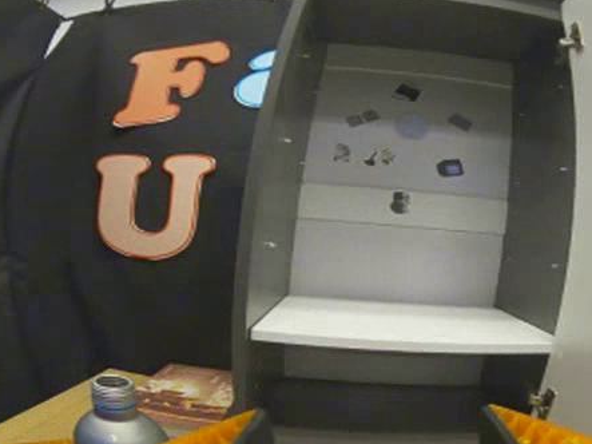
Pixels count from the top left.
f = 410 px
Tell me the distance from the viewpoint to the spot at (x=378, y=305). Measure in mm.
About 678 millimetres from the camera.
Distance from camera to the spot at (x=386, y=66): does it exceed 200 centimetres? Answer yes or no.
no
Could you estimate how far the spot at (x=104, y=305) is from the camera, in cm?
Approximately 106.0 centimetres.
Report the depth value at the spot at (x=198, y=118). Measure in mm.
1016 millimetres from the camera.
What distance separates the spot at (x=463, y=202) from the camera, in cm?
The depth is 70.7 centimetres.
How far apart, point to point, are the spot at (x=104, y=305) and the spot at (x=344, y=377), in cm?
Around 75.1 centimetres.
